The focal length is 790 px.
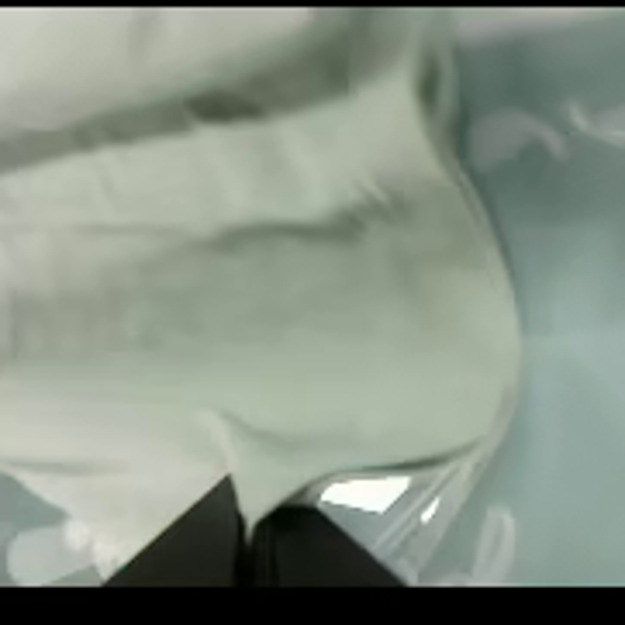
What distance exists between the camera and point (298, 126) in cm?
21.4

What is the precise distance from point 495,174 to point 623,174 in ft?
0.095

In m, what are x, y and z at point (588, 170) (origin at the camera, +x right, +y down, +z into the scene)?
(0.058, -0.030, 0.176)

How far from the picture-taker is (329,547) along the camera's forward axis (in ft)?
0.479

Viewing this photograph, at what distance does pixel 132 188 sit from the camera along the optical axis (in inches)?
9.86

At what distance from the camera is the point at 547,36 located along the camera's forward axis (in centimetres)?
17.0

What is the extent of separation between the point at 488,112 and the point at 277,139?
0.196 ft

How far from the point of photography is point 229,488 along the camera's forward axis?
17.8 cm

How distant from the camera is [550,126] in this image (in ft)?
0.581

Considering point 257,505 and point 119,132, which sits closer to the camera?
point 257,505

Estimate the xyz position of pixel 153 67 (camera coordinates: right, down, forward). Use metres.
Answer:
(-0.046, -0.071, 0.227)

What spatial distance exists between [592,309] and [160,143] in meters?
0.131

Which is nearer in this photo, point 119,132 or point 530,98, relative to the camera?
point 530,98

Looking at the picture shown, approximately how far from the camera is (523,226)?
191mm

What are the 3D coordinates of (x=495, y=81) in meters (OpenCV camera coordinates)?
(0.040, -0.051, 0.180)

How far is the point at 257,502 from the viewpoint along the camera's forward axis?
0.178 metres

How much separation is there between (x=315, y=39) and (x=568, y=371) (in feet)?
0.332

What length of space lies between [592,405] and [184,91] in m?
0.137

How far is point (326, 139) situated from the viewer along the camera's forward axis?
0.692ft

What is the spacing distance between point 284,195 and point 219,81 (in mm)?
36
